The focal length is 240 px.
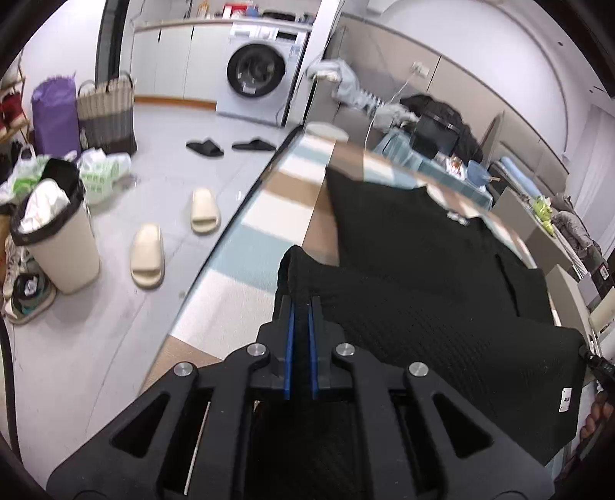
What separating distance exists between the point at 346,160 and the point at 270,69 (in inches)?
80.33

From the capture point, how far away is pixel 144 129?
165.0cm

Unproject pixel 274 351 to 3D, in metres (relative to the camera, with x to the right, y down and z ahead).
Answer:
(-0.011, 0.042, 0.083)

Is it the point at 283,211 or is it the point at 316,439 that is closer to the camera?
the point at 316,439

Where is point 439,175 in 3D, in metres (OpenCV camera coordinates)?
(0.781, -0.369, 1.139)

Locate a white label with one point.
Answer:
(562, 400)

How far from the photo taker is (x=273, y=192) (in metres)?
0.338

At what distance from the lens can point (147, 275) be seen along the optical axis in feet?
2.456

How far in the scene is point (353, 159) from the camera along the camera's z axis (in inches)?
20.16

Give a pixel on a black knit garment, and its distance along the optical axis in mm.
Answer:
(423, 277), 284 mm

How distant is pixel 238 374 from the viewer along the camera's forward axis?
6.5cm

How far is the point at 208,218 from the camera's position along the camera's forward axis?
100.9cm

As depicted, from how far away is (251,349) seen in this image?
78mm

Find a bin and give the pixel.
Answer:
[58,238]

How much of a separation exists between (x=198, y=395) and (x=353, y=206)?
0.324 metres

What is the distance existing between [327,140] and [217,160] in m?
1.171

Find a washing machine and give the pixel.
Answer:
[257, 73]

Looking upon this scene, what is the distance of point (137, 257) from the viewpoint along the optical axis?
75.7 centimetres

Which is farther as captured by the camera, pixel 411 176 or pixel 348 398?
pixel 411 176

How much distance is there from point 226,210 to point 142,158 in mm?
876

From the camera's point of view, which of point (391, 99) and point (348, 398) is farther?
point (391, 99)
